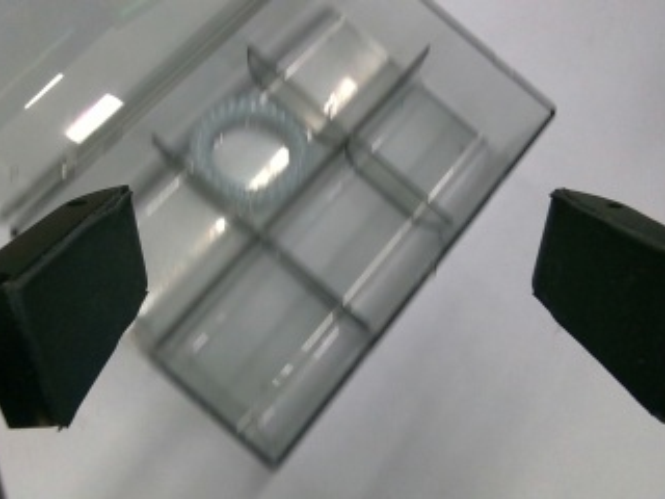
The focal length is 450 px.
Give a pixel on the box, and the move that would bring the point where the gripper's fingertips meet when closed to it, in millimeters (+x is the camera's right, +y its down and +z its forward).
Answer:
(310,258), offset (-11, 9, 101)

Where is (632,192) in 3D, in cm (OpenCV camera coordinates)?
(16.1, -3.1, 24.7)

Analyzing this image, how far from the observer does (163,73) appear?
21.3 cm

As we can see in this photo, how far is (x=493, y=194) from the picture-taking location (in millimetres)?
228

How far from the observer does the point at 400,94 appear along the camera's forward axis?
0.23 meters

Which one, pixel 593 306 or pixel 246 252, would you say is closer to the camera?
pixel 593 306

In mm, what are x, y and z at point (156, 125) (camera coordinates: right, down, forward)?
(-82, -58, 208)

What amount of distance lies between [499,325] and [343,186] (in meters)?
0.10

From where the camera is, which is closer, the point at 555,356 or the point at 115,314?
the point at 115,314

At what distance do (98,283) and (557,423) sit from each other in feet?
0.71

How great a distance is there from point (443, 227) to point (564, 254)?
0.14 metres

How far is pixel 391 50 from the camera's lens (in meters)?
0.24

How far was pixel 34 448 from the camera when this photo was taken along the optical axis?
17.5cm

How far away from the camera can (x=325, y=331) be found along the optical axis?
20.5cm

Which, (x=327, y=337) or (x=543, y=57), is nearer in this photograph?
(x=327, y=337)

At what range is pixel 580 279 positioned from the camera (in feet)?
0.28

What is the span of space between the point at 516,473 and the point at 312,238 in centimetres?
14.2

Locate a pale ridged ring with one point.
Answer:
(240, 159)

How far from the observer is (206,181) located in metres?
0.21
